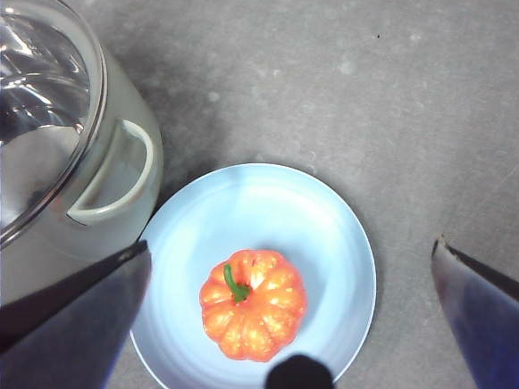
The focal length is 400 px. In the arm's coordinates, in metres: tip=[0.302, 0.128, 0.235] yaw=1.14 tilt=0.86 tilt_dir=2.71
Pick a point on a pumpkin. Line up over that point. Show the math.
Pumpkin: pixel (253, 304)
Going straight down, the gripper lands at: (289, 323)
Gap right in the picture ~ -0.026 m
Gap up in the picture ~ 0.011 m
Picture right, in the arm's axes = (cos(yaw), sin(yaw)) = (cos(1.14), sin(1.14)) = (0.418, 0.909)
Picture up, in the arm's axes = (-sin(yaw), cos(yaw)) = (-0.909, 0.418)
Move = gap right * picture right + gap up * picture up = -0.026 * (0.418, 0.909) + 0.011 * (-0.909, 0.418) = (-0.021, -0.019) m
Target = tip + move = (0.302, 0.128) + (-0.021, -0.019) = (0.281, 0.109) m
Distance to move = sqrt((-0.021)**2 + (-0.019)**2) = 0.028 m
Already lined up (within 0.02 m)? 0.028 >= 0.02, so no
